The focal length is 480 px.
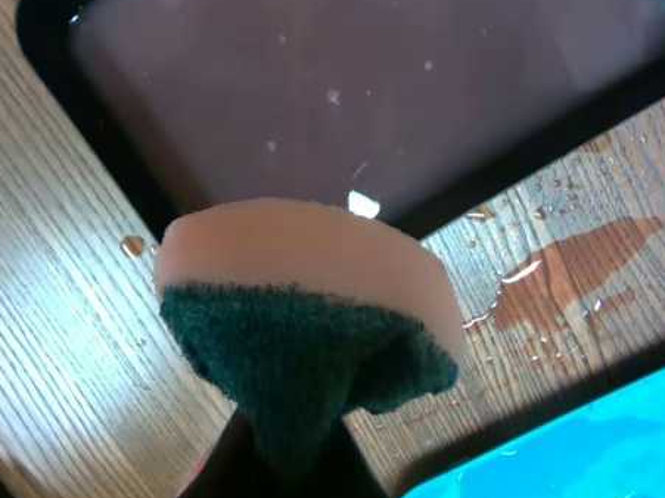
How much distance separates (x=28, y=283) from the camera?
0.258m

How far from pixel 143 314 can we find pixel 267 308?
0.740 feet

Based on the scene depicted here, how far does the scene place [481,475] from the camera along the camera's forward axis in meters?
0.297

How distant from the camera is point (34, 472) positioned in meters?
0.287

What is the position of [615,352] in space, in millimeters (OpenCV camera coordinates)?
(159, 59, 286)

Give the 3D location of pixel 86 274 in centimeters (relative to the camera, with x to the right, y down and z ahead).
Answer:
(-14.0, 1.5, 25.8)

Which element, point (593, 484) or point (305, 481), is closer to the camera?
point (305, 481)

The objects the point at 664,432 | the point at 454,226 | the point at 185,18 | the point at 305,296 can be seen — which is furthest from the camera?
the point at 664,432

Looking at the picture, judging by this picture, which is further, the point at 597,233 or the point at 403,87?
the point at 597,233

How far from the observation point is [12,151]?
240 millimetres

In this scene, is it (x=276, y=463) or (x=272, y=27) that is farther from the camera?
(x=272, y=27)

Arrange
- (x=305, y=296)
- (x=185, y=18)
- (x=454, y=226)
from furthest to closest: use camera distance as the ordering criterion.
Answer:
(x=454, y=226)
(x=185, y=18)
(x=305, y=296)

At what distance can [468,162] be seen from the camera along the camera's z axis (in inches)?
9.83

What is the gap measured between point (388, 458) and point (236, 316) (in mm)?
263

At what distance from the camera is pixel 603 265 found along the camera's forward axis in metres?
0.273

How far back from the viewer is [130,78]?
23.0cm

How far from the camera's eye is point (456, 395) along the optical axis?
287 millimetres

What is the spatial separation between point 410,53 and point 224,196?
0.117 metres

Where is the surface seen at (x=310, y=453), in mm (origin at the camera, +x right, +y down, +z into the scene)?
(-3, 29, 67)

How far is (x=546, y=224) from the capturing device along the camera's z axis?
26.6 cm

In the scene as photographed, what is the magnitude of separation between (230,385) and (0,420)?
0.963 feet

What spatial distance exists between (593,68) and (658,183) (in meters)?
0.072
